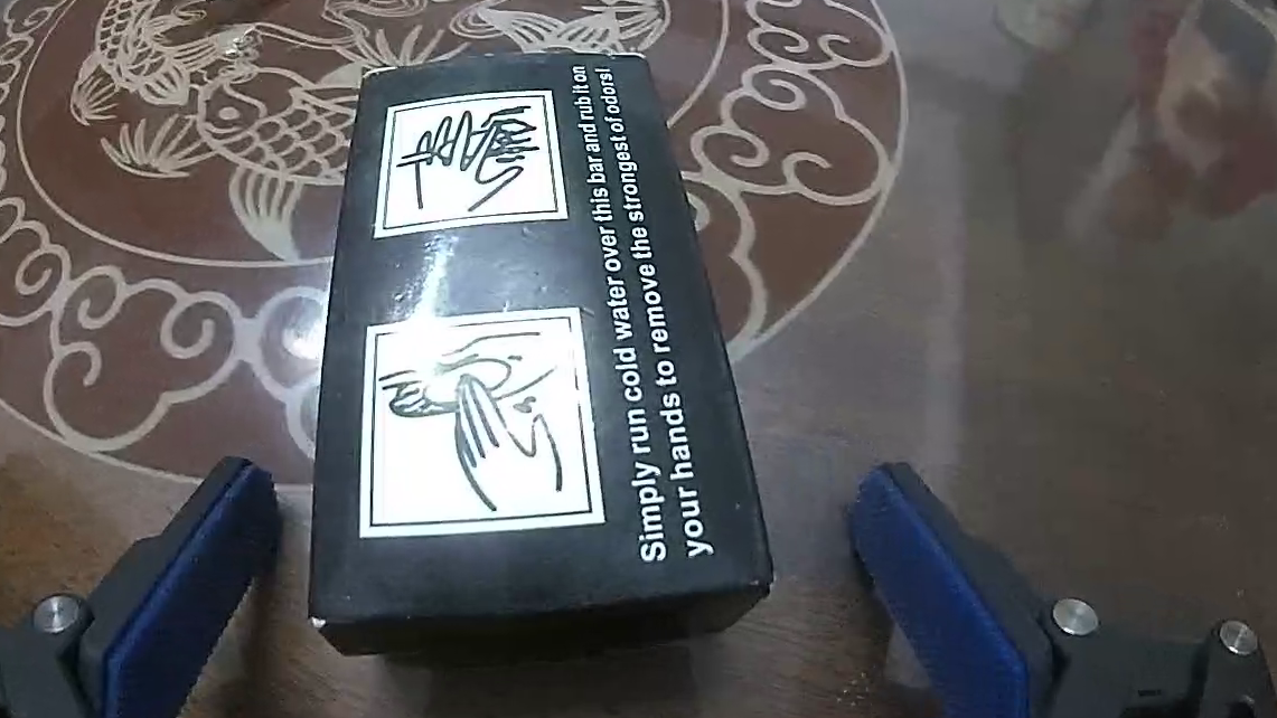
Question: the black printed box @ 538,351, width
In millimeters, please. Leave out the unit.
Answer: 58

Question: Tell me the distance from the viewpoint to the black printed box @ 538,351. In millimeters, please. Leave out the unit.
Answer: 97

